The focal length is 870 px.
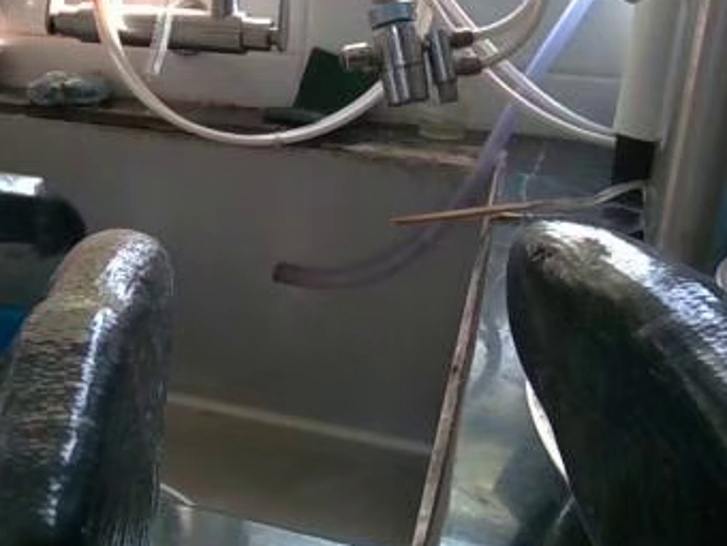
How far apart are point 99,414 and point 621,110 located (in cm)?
47.3

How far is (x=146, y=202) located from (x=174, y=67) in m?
0.11

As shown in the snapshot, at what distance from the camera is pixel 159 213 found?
2.088ft

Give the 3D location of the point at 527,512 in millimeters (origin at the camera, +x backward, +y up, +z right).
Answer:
(-216, -57, 38)

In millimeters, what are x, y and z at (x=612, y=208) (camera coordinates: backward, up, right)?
(-452, 34, 126)

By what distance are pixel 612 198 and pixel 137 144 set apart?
13.57 inches

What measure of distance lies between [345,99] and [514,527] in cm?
46.0

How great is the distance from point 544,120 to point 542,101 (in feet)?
0.06

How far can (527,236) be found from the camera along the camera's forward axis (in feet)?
0.34

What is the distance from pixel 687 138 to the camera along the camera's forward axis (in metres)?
0.33

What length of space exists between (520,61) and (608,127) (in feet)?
0.24

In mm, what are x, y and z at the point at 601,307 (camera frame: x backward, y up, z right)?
(-83, -3, 22)

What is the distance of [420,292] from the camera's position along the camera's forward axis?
2.000 feet

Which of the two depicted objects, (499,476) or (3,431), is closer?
(3,431)

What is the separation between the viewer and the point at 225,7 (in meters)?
0.59

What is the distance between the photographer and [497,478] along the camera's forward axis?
22.7 cm

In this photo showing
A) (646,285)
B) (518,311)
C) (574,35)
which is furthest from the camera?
(574,35)

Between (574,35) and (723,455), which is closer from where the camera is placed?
(723,455)

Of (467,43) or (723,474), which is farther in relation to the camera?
(467,43)

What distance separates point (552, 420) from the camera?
0.10 meters

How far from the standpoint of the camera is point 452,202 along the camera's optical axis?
0.58 meters

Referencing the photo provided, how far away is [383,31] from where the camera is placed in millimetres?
438

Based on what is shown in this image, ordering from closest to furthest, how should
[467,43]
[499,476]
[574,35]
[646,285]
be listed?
[646,285] < [499,476] < [467,43] < [574,35]
